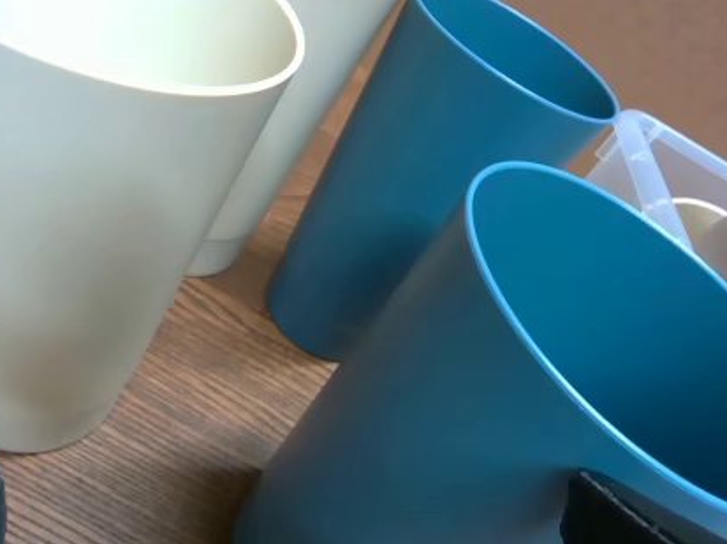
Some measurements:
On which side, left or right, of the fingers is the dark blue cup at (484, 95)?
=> right
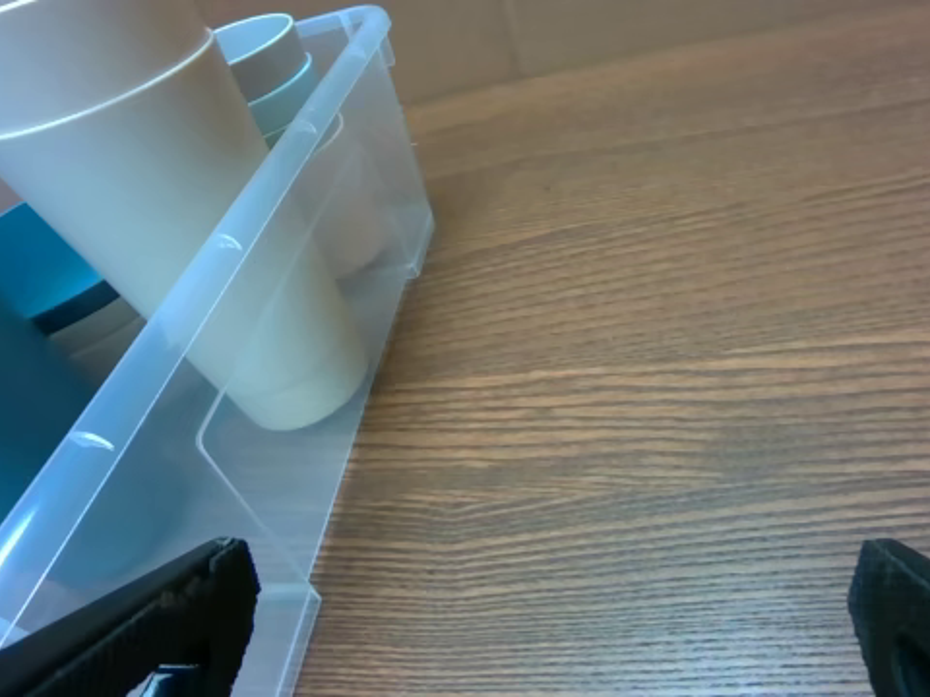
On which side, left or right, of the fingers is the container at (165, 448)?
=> left
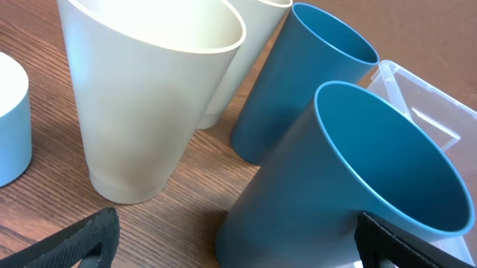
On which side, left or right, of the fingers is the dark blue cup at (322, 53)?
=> right
